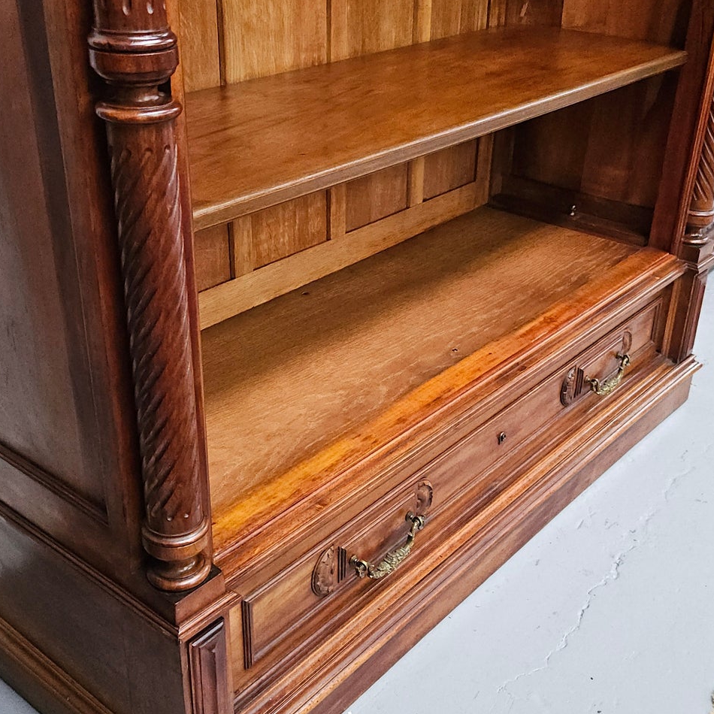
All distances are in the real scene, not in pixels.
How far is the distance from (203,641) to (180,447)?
10.9 inches

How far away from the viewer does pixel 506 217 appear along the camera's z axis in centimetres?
221

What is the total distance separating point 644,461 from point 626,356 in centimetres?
26

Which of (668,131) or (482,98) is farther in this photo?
(668,131)

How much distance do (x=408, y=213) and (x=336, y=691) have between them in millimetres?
1025

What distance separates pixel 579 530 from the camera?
1.84 metres

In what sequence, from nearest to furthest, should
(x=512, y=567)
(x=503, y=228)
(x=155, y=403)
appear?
(x=155, y=403) < (x=512, y=567) < (x=503, y=228)

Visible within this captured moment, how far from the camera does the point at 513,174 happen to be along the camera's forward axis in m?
2.25

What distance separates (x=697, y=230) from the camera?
2.02m

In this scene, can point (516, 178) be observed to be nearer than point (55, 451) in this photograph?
No

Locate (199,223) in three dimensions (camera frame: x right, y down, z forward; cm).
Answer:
(-16, -14, 98)

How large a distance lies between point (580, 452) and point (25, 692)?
109 cm

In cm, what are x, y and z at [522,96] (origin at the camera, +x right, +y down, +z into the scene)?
(26, -41, 147)

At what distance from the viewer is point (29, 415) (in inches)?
46.3

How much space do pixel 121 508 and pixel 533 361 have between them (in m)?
0.82

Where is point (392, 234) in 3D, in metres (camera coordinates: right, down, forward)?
(0.08, -0.26, 2.00)

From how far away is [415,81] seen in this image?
5.04 ft

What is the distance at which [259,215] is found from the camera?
5.43 ft

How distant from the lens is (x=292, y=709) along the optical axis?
52.2 inches

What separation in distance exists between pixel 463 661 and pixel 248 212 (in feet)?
2.84

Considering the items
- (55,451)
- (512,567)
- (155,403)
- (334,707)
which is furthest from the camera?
(512,567)

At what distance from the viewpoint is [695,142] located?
1.91 metres

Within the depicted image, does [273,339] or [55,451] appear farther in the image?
[273,339]
